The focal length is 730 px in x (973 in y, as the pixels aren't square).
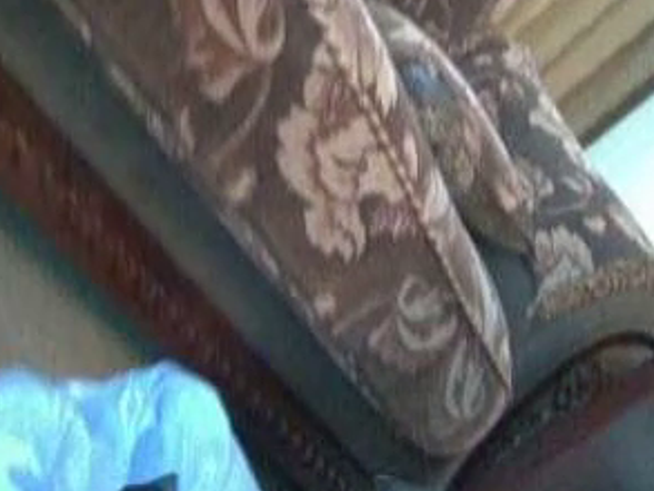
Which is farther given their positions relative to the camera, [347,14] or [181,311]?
[181,311]

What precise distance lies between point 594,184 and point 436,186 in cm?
59.6

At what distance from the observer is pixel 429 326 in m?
0.984

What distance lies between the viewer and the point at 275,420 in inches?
42.09

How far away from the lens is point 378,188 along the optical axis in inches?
32.96

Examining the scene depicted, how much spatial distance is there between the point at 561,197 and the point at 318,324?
651 millimetres

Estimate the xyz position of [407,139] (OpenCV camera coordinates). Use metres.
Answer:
(0.090, -0.091, 0.857)

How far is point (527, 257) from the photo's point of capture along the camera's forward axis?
126.8 cm

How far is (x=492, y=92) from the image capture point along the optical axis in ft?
5.061

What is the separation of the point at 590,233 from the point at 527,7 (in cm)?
159.4

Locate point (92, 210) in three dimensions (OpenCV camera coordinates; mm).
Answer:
(-262, -29, 786)

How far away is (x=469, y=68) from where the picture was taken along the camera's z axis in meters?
1.579

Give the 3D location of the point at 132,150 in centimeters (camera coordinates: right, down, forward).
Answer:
(-21.3, -7.8, 77.7)

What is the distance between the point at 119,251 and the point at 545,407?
2.604ft

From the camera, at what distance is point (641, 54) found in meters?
3.005

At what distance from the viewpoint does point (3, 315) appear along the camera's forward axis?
0.778 meters

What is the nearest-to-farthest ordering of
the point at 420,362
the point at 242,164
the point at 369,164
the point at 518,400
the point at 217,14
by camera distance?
1. the point at 217,14
2. the point at 242,164
3. the point at 369,164
4. the point at 420,362
5. the point at 518,400

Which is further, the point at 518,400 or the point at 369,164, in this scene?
the point at 518,400

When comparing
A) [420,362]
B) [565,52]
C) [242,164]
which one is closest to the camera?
[242,164]

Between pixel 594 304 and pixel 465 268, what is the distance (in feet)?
1.131

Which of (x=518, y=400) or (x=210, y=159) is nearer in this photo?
(x=210, y=159)

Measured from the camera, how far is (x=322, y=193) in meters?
0.794

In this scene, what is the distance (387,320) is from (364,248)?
0.341 feet
